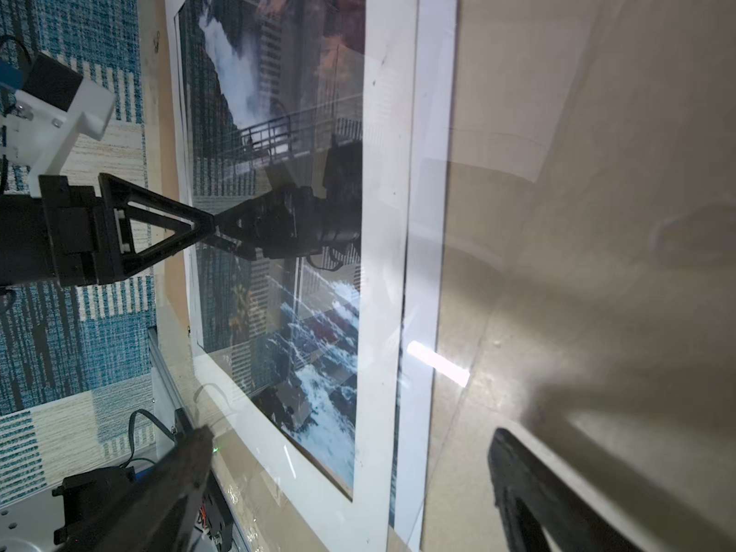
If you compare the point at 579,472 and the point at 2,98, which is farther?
the point at 2,98

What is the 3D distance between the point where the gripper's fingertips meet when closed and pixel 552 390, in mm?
65

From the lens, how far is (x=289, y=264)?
18.7cm

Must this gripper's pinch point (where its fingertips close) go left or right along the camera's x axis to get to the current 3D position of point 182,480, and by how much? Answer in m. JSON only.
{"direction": "left", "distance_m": 0.040}

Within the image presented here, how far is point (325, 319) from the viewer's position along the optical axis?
0.171 meters

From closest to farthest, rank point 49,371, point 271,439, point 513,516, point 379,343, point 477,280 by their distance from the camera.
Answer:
point 513,516, point 477,280, point 379,343, point 271,439, point 49,371

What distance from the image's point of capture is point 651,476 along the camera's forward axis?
84 mm

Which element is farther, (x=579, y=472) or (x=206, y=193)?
(x=206, y=193)

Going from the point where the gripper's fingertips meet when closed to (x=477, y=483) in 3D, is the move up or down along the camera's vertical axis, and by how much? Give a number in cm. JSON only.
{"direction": "down", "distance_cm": 2.3}

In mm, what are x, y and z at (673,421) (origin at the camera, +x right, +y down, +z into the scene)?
(73, 33, 80)

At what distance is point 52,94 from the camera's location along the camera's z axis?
19.4cm

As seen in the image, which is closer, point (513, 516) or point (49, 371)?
point (513, 516)

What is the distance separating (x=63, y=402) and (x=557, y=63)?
816 millimetres

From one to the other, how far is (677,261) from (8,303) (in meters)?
0.734

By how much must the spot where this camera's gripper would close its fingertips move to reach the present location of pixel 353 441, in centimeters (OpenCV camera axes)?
(-0.2, 3.5, 7.5)

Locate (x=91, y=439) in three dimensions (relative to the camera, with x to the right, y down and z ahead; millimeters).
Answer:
(-564, 311, 598)

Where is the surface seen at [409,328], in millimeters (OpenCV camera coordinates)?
(17, 20, 132)

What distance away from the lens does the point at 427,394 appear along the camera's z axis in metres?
0.130

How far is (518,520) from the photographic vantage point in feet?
0.277

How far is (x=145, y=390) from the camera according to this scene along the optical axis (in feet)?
2.115

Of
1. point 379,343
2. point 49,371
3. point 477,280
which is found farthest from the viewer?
point 49,371

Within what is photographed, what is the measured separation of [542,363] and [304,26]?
0.170 m

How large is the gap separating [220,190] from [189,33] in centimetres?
13.1

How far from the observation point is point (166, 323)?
46.7cm

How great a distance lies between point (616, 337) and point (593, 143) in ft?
0.156

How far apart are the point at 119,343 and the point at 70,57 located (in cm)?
45.2

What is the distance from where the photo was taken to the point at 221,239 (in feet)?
0.841
